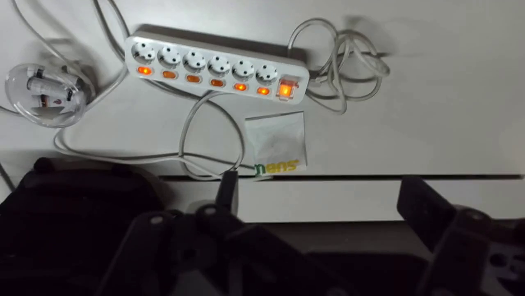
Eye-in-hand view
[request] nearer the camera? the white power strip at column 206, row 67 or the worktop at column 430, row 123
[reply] The white power strip
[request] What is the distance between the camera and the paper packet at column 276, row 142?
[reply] 66.4 centimetres
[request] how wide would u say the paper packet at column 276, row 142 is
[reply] 13.2 centimetres
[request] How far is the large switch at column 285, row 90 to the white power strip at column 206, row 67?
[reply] 14.4 centimetres
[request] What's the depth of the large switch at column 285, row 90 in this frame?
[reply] 54.2 centimetres
